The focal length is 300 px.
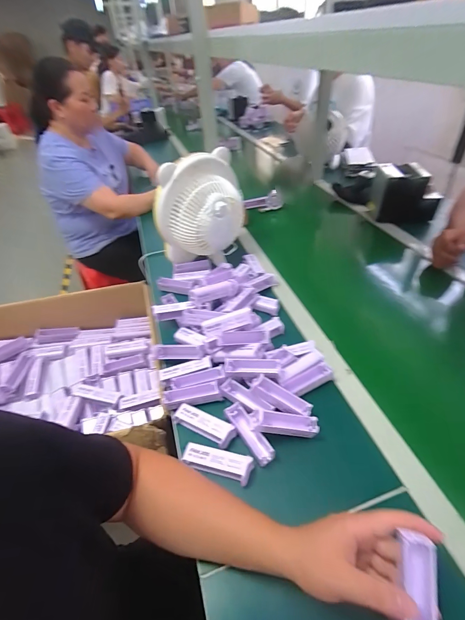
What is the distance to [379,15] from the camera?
0.323 metres

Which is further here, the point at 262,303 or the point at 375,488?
the point at 262,303

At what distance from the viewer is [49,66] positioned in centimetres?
106.9

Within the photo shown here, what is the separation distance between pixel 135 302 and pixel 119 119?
208.3 cm

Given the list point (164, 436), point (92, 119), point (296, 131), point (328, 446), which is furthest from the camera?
point (296, 131)

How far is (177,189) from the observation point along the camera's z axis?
2.336 feet

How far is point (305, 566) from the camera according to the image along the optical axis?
1.011 ft

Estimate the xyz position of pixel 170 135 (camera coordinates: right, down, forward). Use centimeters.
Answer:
(-44.3, -124.2, 215.8)

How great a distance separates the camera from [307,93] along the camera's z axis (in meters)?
2.132

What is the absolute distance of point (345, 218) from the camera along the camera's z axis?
114.7 cm

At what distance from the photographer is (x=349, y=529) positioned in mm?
316

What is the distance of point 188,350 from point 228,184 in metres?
0.426

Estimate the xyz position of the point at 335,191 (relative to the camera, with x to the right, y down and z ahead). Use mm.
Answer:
(405, -465, 1178)

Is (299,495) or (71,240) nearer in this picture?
(299,495)

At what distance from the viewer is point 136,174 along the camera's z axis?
1551mm

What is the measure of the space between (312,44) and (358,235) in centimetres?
79.5

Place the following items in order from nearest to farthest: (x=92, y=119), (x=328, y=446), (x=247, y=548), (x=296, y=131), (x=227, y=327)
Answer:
(x=247, y=548)
(x=328, y=446)
(x=227, y=327)
(x=92, y=119)
(x=296, y=131)

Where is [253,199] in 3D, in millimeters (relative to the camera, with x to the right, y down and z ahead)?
(79, -408, 1117)

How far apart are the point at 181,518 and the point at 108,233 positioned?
4.038 feet

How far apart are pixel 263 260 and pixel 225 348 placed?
17.30 inches

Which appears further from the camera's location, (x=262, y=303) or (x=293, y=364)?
(x=262, y=303)

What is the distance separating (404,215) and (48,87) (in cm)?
133.6

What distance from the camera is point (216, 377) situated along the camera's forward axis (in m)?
0.553
